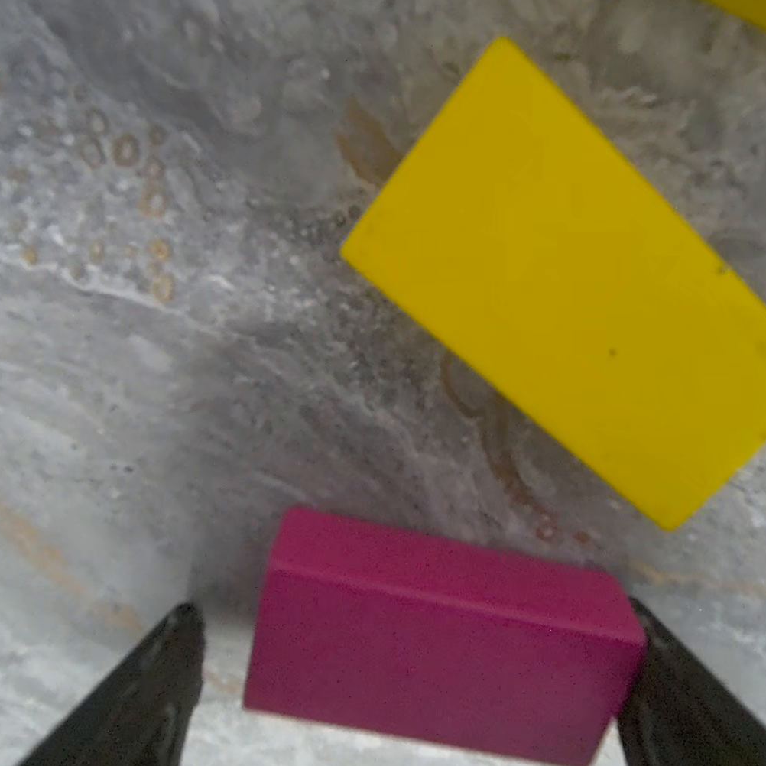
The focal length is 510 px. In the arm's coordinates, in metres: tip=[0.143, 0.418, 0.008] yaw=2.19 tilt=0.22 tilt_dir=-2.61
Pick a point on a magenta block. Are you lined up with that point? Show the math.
Magenta block: pixel (439, 653)
Going straight down, the gripper lands at: (417, 632)
Gap right in the picture ≈ 0.003 m
Gap up in the picture ≈ 0.008 m (as if seen from straight overhead; perspective puts the point's pixel below the landing spot)
Picture right, in the arm's axes = (cos(yaw), sin(yaw)) = (cos(2.19), sin(2.19)) = (-0.580, 0.814)
Picture up, in the arm's axes = (-sin(yaw), cos(yaw)) = (-0.814, -0.580)
Move = gap right × picture right + gap up × picture up = 0.003 × (-0.580, 0.814) + 0.008 × (-0.814, -0.580) = (-0.008, -0.002) m
New position = tip + move = (0.143, 0.418) + (-0.008, -0.002) = (0.135, 0.416) m
Length of the move = √((-0.008)² + (-0.002)²) = 0.008 m
Lined up (within 0.02 m)? 0.008 < 0.02, so yes
